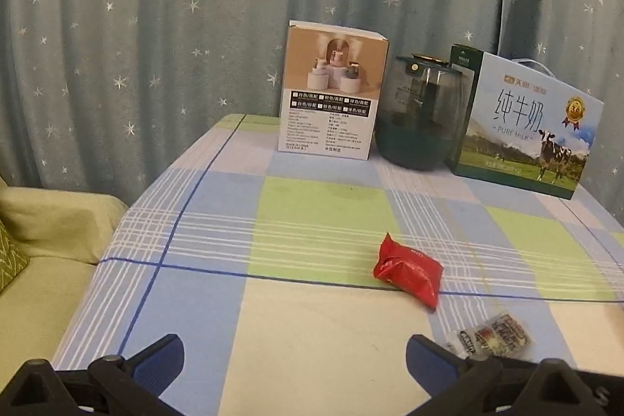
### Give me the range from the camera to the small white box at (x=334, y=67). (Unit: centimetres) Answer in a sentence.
The range from the camera to the small white box at (x=334, y=67) is 41.0 centimetres.

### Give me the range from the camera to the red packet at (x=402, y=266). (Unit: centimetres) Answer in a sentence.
The range from the camera to the red packet at (x=402, y=266) is 27.0 centimetres.

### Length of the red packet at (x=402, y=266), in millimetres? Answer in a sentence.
Along its longest axis, the red packet at (x=402, y=266) measures 58 millimetres.

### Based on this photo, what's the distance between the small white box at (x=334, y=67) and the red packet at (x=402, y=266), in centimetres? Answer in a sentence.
The distance from the small white box at (x=334, y=67) to the red packet at (x=402, y=266) is 29.4 centimetres.

